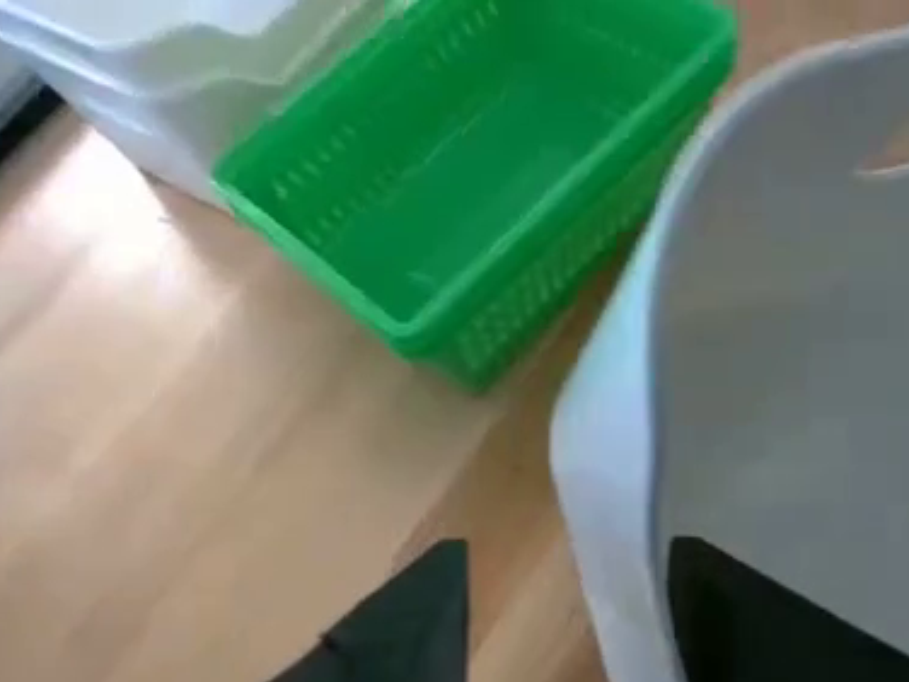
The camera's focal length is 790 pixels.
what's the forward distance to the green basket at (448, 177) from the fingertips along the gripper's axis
26.4 cm ahead.
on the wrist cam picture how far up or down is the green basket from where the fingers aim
About 4.7 cm up.
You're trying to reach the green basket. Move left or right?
The answer is left.
